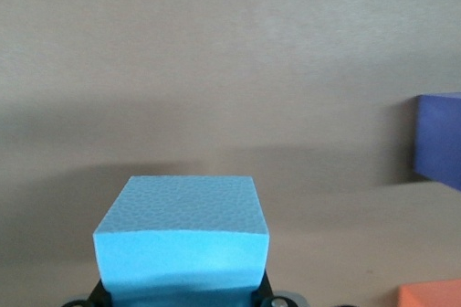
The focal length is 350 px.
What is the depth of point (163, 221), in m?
0.125
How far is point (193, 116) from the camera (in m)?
0.255
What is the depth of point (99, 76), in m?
0.245
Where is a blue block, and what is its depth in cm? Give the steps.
Position in the image: (458, 123)
Edge pixels: (457, 93), (457, 188)
Apparent size = 188 - 93 = 95 px
True size ~ 6.1 cm
Distance = focal length * true size / apparent size = 350 * 6.1 / 95 = 22.5 cm
